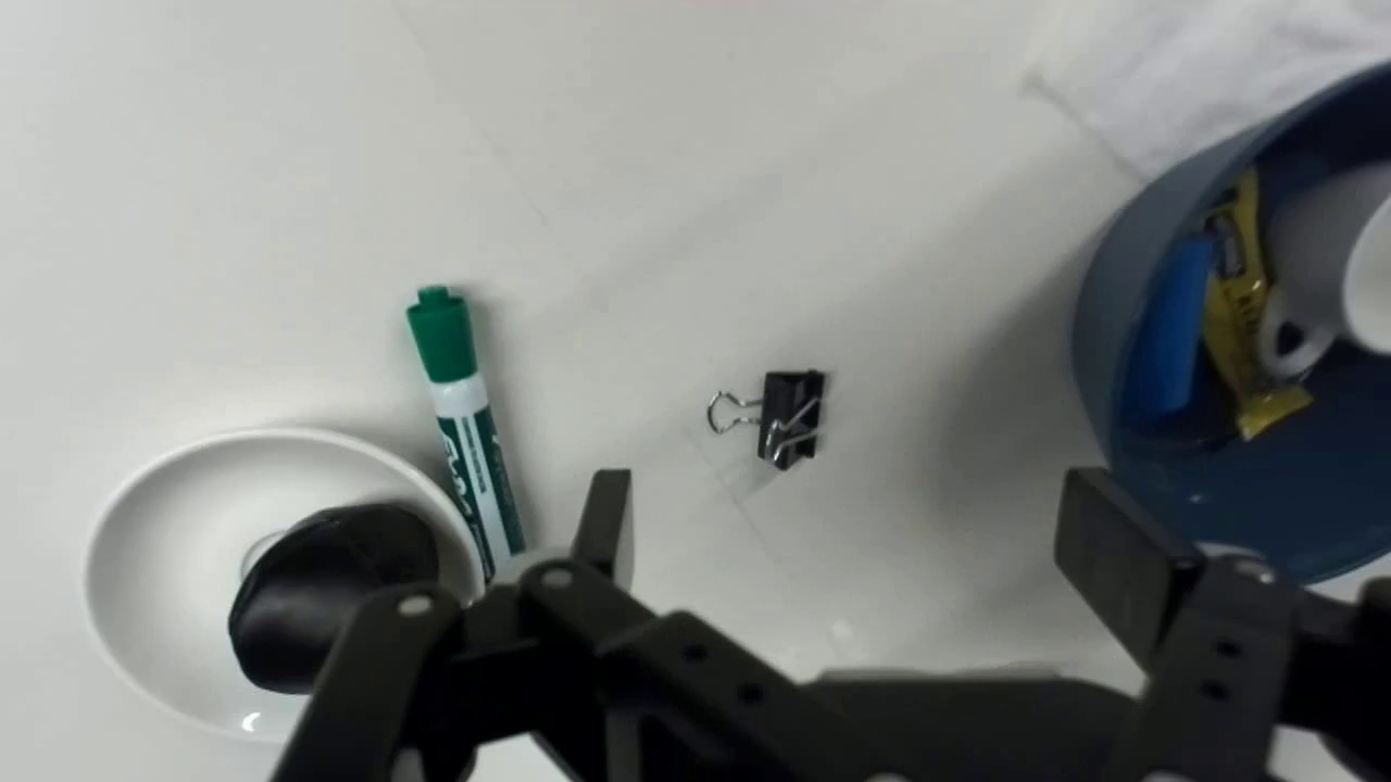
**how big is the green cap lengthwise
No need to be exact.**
The span of the green cap along its longest direction is 30 mm.

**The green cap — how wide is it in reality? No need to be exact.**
Side to side, the width of the green cap is about 17 mm.

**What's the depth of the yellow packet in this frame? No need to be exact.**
The depth of the yellow packet is 290 mm.

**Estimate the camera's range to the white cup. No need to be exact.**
From the viewpoint of this photo, the white cup is 263 mm away.

